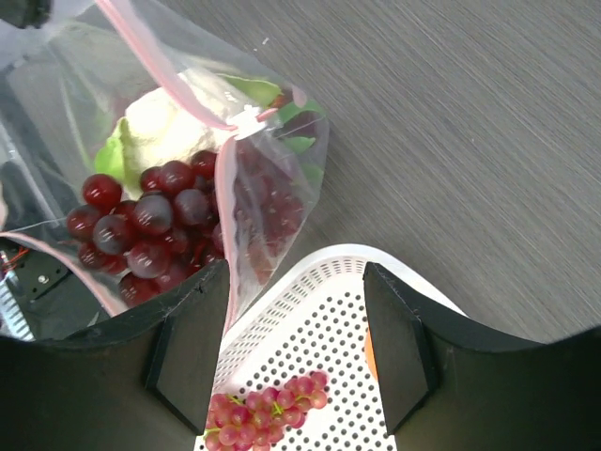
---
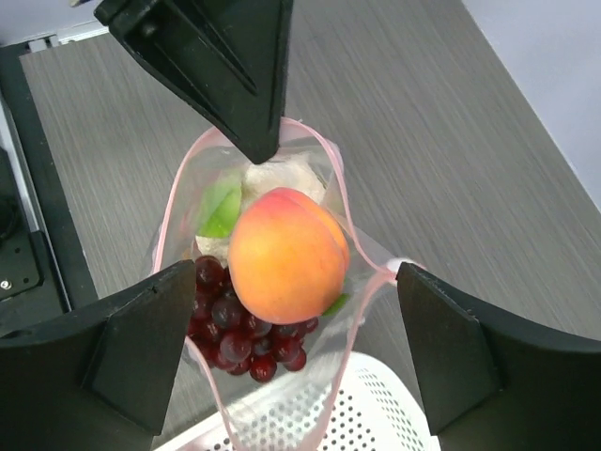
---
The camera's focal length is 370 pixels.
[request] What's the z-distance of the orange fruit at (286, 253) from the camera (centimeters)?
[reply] 20.0 cm
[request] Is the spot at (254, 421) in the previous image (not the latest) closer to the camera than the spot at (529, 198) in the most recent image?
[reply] yes
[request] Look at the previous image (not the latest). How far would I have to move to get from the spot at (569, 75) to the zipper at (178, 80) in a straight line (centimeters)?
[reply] 45.4 cm
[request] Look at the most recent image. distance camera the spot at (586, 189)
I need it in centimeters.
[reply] 56.4 cm
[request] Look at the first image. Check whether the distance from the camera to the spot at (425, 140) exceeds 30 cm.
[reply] yes
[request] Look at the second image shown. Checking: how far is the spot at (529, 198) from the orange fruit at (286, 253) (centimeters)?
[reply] 49.9 cm
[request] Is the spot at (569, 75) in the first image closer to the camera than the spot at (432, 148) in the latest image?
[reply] yes
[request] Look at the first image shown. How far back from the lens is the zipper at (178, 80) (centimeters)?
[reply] 15.4 cm
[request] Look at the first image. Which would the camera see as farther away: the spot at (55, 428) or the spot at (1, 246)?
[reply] the spot at (1, 246)
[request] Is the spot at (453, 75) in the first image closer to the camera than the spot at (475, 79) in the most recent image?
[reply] yes
